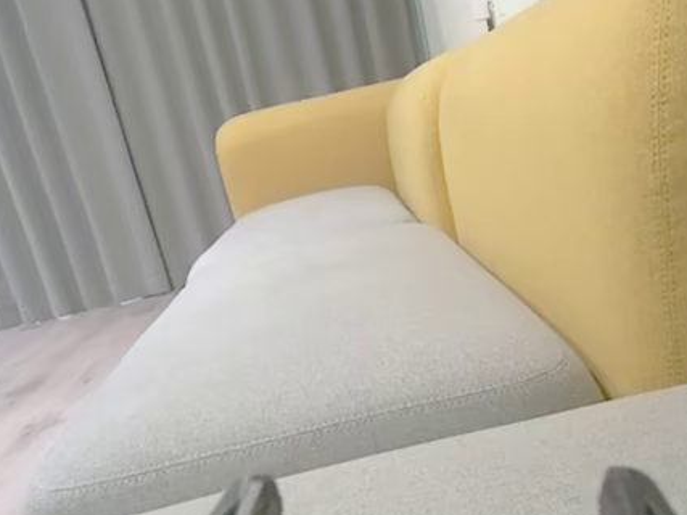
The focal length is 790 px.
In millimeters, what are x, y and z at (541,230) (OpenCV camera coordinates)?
(229, -31, 927)

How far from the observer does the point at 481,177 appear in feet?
4.283

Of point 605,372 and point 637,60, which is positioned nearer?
point 637,60

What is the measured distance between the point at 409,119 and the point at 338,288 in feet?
3.226

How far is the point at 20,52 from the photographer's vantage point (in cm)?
384.6

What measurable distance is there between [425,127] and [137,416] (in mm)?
1209

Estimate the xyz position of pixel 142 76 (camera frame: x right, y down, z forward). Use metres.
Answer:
(-0.875, -0.771, 3.873)

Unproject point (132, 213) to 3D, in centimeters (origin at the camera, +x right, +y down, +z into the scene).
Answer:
(-97.1, -18.4, 395.1)

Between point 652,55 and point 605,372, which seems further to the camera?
point 605,372

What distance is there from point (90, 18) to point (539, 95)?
3.319m

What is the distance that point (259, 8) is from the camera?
12.621ft

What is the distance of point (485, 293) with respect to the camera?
971mm

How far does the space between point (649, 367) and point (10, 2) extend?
147.11 inches

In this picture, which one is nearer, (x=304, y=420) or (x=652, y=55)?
(x=652, y=55)

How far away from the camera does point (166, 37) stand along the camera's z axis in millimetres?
3854

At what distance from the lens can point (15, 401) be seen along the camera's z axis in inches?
98.76

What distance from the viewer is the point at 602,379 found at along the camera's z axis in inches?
29.52

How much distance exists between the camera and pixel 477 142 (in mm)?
1302

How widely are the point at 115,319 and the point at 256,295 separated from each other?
2570mm

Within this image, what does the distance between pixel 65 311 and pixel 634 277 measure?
12.126ft

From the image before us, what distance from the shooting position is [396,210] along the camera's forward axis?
6.945ft
